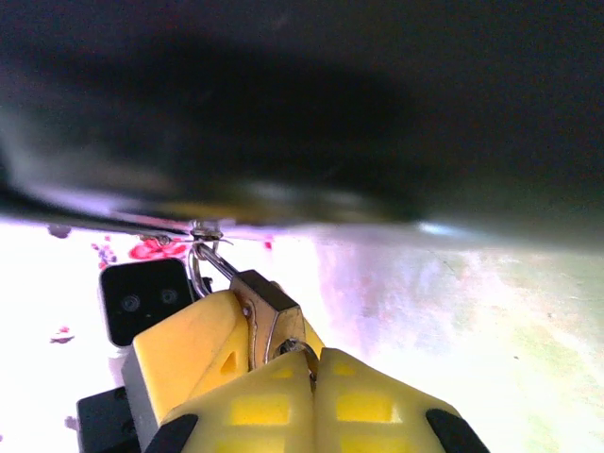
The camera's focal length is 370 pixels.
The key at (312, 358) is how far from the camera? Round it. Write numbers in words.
nine centimetres
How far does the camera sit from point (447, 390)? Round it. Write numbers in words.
eighteen centimetres
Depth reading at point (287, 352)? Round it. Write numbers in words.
nine centimetres
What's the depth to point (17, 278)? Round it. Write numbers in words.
sixty-nine centimetres
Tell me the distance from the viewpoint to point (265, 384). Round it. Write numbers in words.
seven centimetres
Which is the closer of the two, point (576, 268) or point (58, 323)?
point (576, 268)
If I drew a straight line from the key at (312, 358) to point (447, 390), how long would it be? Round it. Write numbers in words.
twelve centimetres
